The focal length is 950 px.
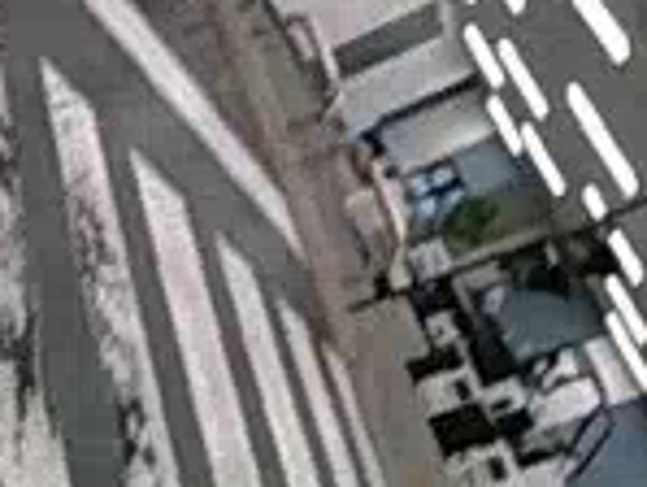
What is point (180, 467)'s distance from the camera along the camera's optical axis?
3.026 m

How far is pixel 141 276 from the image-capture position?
3408 mm

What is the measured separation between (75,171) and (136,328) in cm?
58.1

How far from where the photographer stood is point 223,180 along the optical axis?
5.644m

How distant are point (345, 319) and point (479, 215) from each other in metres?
2.196

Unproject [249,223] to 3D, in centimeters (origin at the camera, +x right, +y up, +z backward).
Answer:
(-46.7, 12.2, -585.4)

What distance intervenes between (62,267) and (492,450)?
608.0cm

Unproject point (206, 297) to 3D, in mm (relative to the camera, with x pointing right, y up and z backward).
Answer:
(-523, -238, -4176)

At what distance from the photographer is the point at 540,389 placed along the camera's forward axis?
331.80 inches

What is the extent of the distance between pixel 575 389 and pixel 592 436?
1.261ft

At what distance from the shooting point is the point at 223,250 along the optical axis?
4.879 m

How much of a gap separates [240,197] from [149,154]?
1643 millimetres

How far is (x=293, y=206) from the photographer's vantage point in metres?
7.198

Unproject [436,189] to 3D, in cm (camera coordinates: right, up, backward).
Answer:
(94.2, 49.6, -874.0)

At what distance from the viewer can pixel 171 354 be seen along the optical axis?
3.383 m

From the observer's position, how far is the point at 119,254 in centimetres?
329.7

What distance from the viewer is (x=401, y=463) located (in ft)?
22.107
